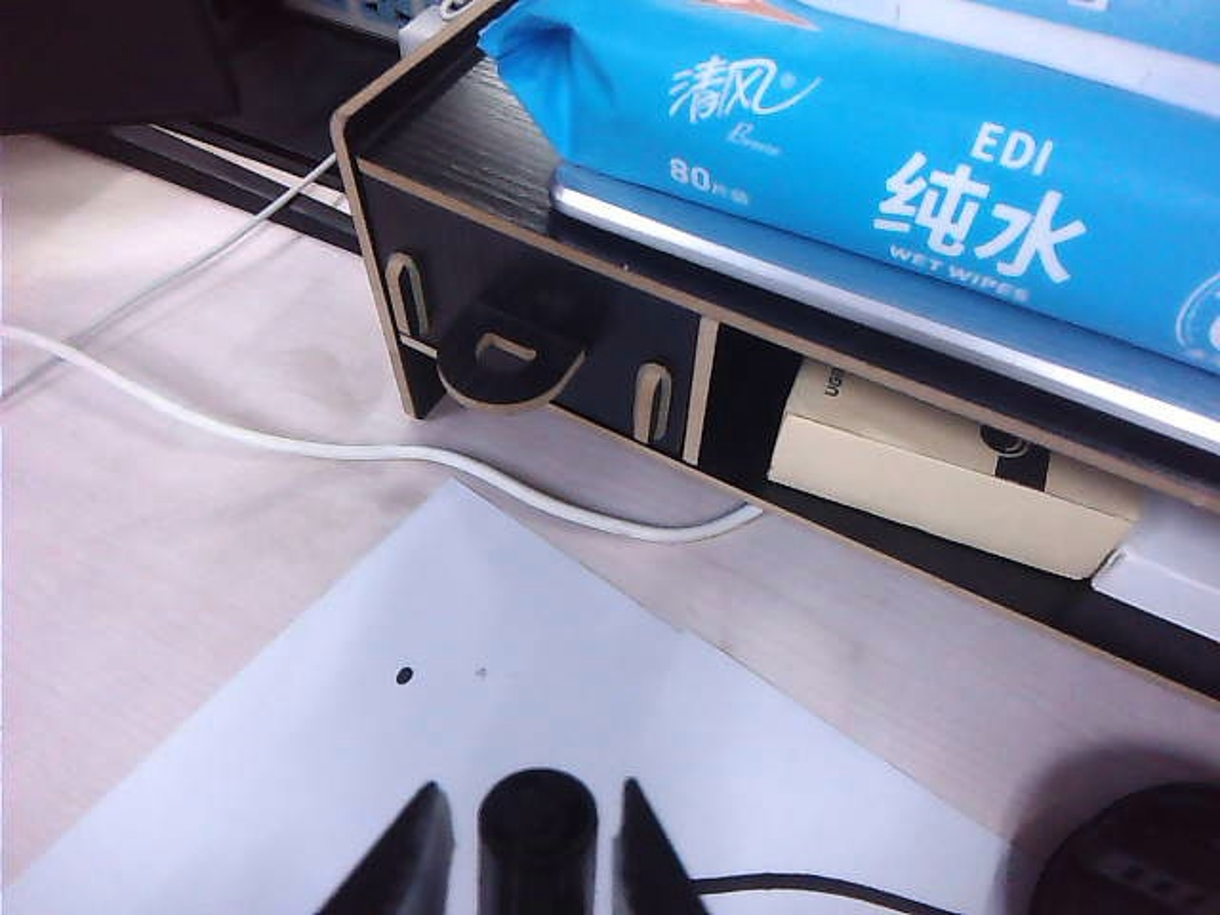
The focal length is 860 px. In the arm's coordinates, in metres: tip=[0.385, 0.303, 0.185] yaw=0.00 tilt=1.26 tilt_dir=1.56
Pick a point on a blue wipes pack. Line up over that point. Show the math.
Blue wipes pack: at (1032, 185)
Spot straight below the gripper: (544, 822)
Offset right in the picture ≈ 0.082 m
Offset up in the picture ≈ 0.109 m
Picture right, in the arm's axes = (cos(yaw), sin(yaw)) = (cos(0.00), sin(0.00)) = (1.000, 0.000)
Picture up, in the arm's axes = (-sin(yaw), cos(yaw)) = (0.000, 1.000)
Move = offset right × picture right + offset up × picture up = 0.082 × (1.000, 0.000) + 0.109 × (0.000, 1.000) = (0.082, 0.109) m
Goal = tip + move = (0.385, 0.303) + (0.082, 0.109) = (0.467, 0.412) m
Length of the move = √(0.082² + 0.109²) = 0.136 m
Already lined up (within 0.02 m)? 0.136 ≥ 0.02, so no
